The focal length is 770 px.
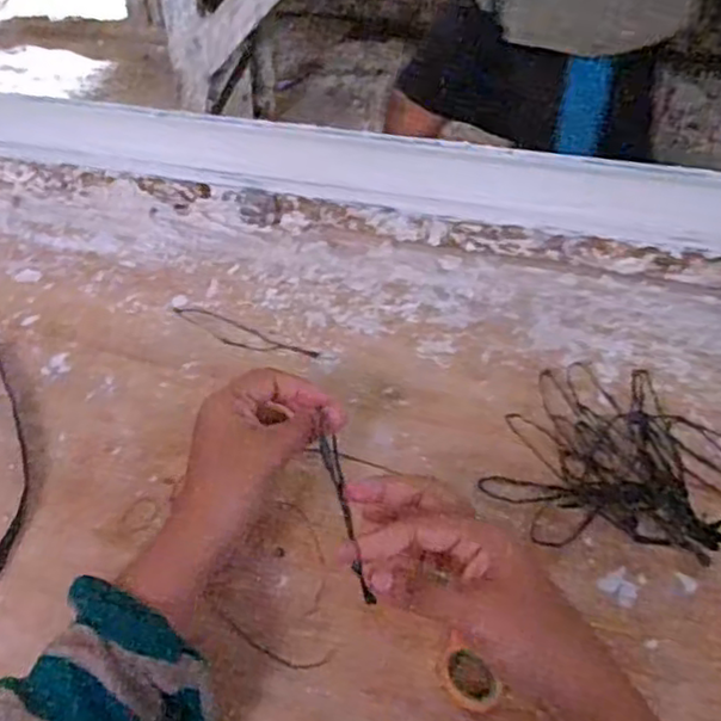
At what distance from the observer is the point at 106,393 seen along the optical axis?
0.563 m

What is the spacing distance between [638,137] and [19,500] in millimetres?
1039

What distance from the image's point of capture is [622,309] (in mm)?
655

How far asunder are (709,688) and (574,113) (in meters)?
0.865

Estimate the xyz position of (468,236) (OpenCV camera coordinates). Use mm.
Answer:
(87, -107, 679)

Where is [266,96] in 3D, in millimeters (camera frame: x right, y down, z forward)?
(-295, -806, 2294)

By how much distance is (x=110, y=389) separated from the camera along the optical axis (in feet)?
1.860

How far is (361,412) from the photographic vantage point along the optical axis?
0.578 metres

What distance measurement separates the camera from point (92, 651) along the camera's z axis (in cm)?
37.3

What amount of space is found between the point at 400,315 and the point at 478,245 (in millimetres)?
103

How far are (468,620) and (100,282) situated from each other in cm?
42.4

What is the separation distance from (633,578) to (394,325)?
0.807 ft

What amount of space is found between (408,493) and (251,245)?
1.096ft

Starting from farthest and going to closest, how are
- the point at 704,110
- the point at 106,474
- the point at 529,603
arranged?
1. the point at 704,110
2. the point at 106,474
3. the point at 529,603

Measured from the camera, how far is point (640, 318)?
65.0 centimetres

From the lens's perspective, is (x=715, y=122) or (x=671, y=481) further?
(x=715, y=122)

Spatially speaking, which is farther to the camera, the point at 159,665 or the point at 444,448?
the point at 444,448

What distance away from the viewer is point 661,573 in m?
0.507

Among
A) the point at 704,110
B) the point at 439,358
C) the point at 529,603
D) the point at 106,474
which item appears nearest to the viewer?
the point at 529,603

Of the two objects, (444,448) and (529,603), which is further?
(444,448)

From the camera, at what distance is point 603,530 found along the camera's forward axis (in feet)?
1.711

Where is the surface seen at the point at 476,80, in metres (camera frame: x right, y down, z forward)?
(0.166, -0.421, 1.181)

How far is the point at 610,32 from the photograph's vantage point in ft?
3.510
